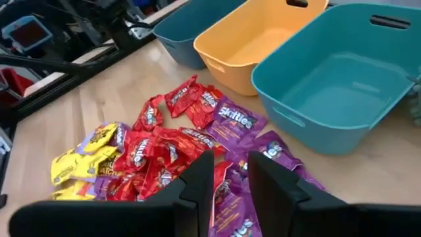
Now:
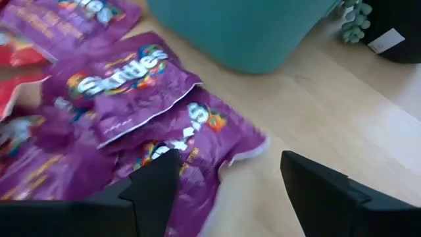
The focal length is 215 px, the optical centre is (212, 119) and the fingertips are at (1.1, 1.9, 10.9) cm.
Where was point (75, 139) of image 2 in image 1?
[242, 189]
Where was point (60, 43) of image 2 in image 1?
[231, 142]
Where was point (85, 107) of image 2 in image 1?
[246, 175]
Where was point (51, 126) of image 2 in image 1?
[234, 184]
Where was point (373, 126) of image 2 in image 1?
out of view
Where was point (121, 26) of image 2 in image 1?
[256, 129]
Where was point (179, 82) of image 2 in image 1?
[288, 164]
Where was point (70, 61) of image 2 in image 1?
[236, 152]
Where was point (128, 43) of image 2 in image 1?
[261, 140]
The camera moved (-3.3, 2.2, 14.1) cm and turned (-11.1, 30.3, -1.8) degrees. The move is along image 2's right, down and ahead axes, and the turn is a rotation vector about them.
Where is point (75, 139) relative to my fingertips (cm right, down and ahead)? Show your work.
Match in image 1: (242, 189)
Lens distortion: small
With the camera's turn undone = (242, 189) rotated by (11.1, -30.3, 1.8) degrees = (123, 147)
Disparity in x = 123 − 75 = 48 px
Pixels from centre = 123 − 212 = -89 px
Depth = (focal length × move right − pixels from centre × move ahead) / disparity = (215 × (-3.3) − (-89) × 14.1) / 48 = (-709.5 − (-1254.9)) / 48 = 545.4 / 48 = 11.4 cm
Right of the camera = (x − centre x) × depth / focal length = (75 − 212) × 11.4 / 215 = -7.3 cm
Down from the camera = (y − centre y) × depth / focal length = (139 − 119) × 11.4 / 215 = 1.1 cm
From the fingertips = (right, down, depth) − fingertips = (-7.3, 1.1, 11.4) − (1.1, 1.9, 10.9) = (-8.4, -0.8, 0.5) cm
Between the fingers? no
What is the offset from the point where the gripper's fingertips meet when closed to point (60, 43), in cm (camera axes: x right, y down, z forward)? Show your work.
Match in image 1: (231, 142)
Lens distortion: small
With the camera's turn undone = (231, 142) rotated by (11.1, -30.3, 1.8) degrees = (110, 98)
Disparity in y = 98 − 43 = 55 px
Pixels from centre = 98 − 119 = -21 px
Depth = (focal length × move down − pixels from centre × move ahead) / disparity = (215 × 2.2 − (-21) × 14.1) / 55 = (473 − (-296.1)) / 55 = 769.1 / 55 = 14.0 cm
Right of the camera ≈ -10.1 cm
Down from the camera ≈ -5.0 cm
From the fingertips = (right, down, depth) − fingertips = (-10.1, -5.0, 14.0) − (1.1, 1.9, 10.9) = (-11.2, -6.9, 3.1) cm
Between the fingers? no
